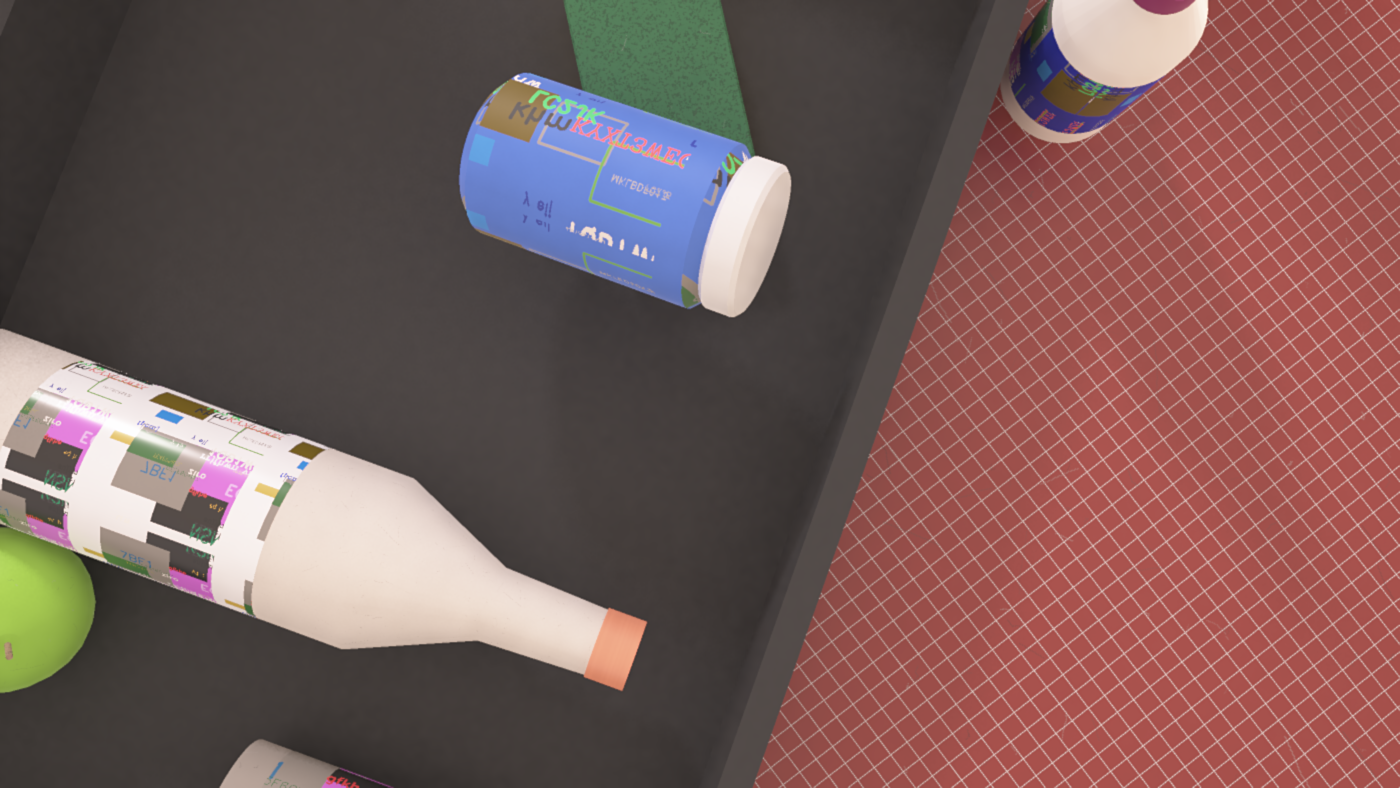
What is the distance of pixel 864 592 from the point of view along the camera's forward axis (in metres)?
0.524

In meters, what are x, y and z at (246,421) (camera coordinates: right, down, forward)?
(-0.190, 0.012, 0.479)

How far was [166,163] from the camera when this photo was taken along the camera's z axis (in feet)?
1.747

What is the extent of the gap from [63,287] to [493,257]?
0.199 m

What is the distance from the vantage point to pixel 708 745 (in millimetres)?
516

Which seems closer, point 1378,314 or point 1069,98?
point 1069,98

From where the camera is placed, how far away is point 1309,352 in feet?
1.745

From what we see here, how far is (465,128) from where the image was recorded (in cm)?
53.4

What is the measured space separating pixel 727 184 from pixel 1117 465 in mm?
237

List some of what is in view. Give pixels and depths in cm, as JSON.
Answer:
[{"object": "jar", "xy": [623, 194], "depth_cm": 42.6}]

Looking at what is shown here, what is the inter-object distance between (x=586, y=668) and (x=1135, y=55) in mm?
325

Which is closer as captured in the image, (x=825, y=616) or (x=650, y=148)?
(x=650, y=148)

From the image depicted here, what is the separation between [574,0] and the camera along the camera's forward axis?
0.504m

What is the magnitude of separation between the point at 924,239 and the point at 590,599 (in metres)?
0.218

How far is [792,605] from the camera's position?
44.9cm

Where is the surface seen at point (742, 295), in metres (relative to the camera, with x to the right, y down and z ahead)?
(0.017, -0.039, 0.447)

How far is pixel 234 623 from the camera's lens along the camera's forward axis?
51.9cm

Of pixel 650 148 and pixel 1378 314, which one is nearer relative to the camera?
pixel 650 148
